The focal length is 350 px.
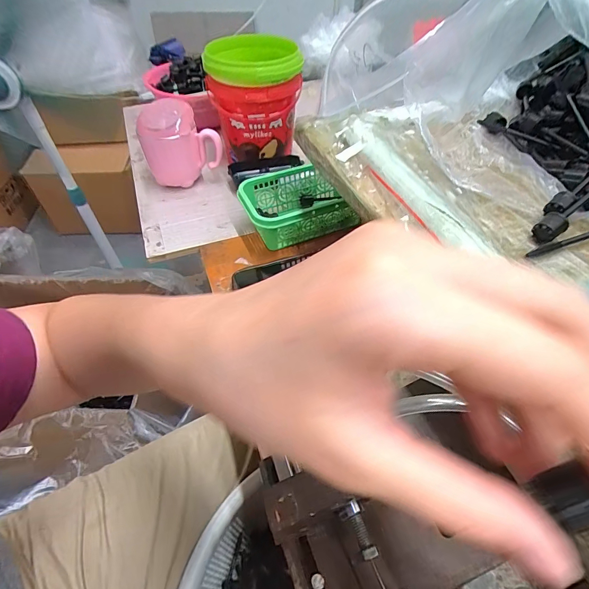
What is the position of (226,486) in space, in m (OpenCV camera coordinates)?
(-0.081, 0.229, 0.414)

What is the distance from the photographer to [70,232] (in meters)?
1.53

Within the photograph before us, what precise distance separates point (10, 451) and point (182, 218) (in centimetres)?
44.6

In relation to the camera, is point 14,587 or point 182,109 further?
point 182,109

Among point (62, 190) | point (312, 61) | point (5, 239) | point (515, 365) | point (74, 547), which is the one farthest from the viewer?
point (62, 190)

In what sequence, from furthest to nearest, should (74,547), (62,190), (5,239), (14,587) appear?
(62,190) → (5,239) → (74,547) → (14,587)

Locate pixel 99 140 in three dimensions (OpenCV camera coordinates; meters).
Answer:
(-0.759, -0.598, 1.354)

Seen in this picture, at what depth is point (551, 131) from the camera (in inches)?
11.88

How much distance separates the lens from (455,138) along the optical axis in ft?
1.01

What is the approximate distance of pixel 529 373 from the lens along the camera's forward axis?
0.07 meters

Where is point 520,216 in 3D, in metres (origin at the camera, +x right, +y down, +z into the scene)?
(0.163, -0.056, 0.251)

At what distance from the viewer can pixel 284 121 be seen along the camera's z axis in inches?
19.85

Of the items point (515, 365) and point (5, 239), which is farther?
point (5, 239)

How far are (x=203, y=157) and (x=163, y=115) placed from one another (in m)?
0.07

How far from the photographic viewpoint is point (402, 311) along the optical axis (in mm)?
71

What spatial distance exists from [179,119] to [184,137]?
0.03 meters

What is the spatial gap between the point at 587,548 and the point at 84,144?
1.72m

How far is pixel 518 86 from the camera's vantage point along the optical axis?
14.40 inches

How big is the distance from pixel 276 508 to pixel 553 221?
0.786 feet

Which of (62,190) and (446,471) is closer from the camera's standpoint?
(446,471)

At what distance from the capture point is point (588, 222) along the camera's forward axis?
23.8cm

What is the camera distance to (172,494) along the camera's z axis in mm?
379

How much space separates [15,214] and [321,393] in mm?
1909
